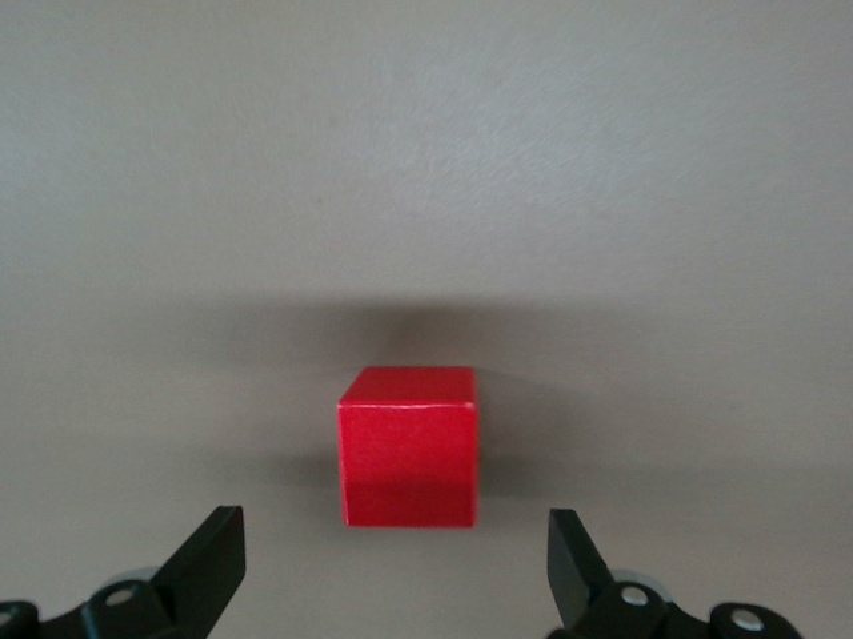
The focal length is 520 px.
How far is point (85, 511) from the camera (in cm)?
24.5
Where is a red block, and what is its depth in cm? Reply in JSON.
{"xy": [407, 420], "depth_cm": 18.0}
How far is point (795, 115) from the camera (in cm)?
19.6
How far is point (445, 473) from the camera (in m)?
0.18
